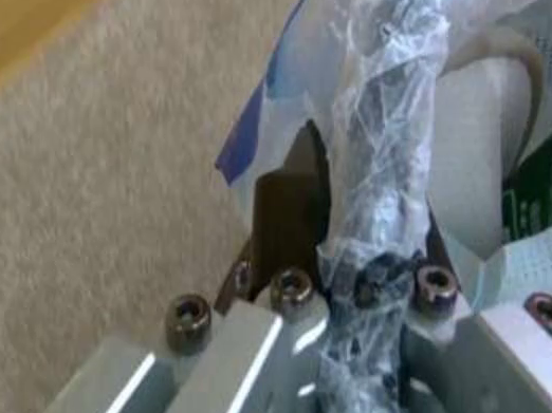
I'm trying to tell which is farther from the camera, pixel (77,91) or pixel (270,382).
pixel (77,91)
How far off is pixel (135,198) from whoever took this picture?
about 431 mm
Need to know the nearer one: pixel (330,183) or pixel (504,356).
pixel (504,356)
